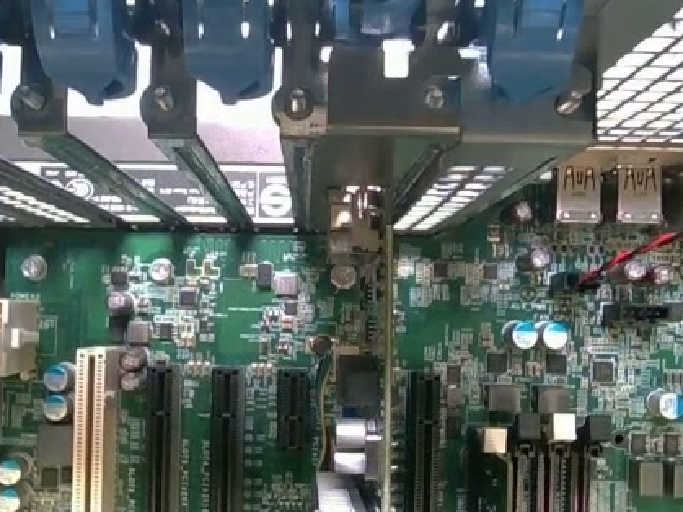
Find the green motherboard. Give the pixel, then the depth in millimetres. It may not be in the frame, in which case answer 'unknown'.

<229, 292>, 205 mm

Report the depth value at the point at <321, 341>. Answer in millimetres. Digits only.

205

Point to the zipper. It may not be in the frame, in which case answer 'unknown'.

unknown

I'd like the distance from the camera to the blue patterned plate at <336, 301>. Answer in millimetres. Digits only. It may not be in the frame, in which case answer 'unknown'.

unknown

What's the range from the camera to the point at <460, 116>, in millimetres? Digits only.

100

